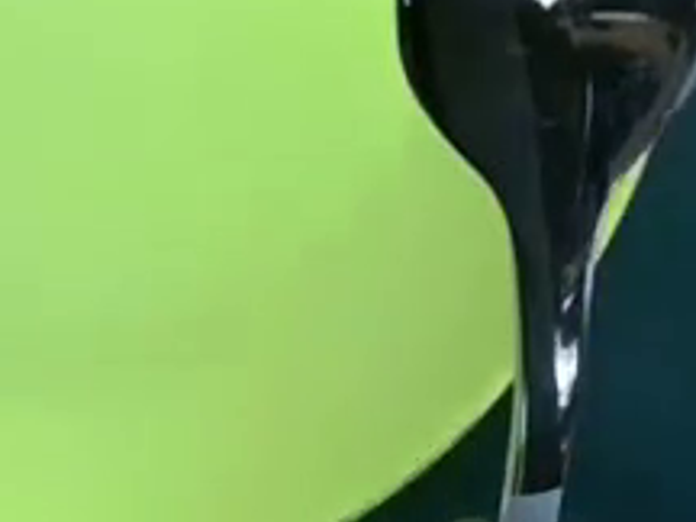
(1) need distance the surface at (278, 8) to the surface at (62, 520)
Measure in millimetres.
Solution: 103 mm
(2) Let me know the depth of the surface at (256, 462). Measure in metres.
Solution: 0.187 m
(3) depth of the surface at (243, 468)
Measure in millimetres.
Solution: 186 mm
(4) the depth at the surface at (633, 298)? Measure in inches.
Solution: 7.7 in
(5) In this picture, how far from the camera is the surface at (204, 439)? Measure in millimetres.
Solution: 193 mm
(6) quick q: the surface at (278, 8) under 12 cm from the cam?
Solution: no
